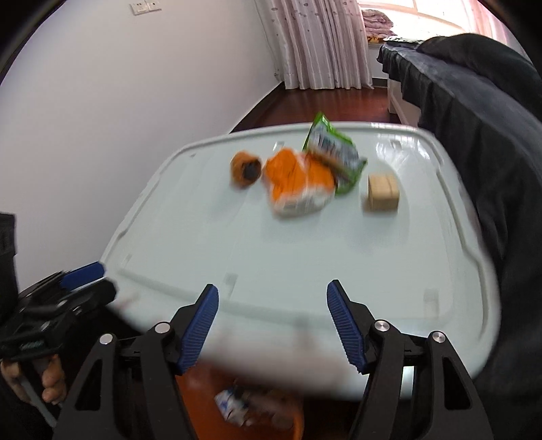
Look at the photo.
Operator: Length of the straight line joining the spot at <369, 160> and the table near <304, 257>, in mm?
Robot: 203 millimeters.
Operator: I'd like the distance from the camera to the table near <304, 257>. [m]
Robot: 0.23 meters.
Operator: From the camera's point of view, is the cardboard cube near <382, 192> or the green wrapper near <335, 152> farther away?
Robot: The green wrapper.
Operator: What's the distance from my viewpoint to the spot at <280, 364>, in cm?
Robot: 17 centimeters.
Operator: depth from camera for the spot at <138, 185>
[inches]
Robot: 26 inches.
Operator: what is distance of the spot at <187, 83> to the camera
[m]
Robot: 0.73 meters.
